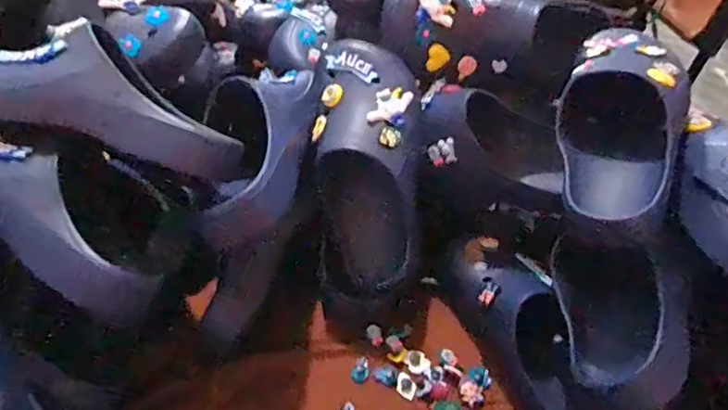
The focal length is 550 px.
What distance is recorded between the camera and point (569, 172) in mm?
525

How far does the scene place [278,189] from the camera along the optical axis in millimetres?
617

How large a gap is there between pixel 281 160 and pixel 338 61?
125 millimetres

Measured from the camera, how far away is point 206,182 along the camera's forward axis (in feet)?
1.941

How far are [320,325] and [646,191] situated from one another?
1.190 ft

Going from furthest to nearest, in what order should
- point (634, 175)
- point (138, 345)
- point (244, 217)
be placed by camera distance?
point (244, 217) > point (138, 345) > point (634, 175)

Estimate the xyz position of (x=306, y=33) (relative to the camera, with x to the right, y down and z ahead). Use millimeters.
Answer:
(-80, -235, 762)

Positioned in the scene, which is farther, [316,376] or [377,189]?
[377,189]

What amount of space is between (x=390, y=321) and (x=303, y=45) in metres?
0.386

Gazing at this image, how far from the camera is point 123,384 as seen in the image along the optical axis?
532mm

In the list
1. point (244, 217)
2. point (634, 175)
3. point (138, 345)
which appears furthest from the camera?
point (244, 217)

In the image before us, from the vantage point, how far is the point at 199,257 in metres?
0.591

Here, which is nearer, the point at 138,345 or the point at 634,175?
the point at 634,175

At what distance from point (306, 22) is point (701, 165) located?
522 mm

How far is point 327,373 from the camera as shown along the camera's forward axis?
1.928 feet

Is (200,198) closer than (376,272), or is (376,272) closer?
(200,198)

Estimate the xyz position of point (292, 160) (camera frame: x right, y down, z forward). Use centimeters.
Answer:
(-8.0, -4.9, 61.7)

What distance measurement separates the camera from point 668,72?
0.548 meters

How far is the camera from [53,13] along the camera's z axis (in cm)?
62.9

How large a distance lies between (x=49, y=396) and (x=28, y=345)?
5.1cm

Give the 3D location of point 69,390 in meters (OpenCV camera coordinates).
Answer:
(-0.273, 0.172, 0.512)

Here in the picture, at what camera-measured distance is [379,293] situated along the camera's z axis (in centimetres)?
64.8

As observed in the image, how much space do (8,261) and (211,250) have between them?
183mm
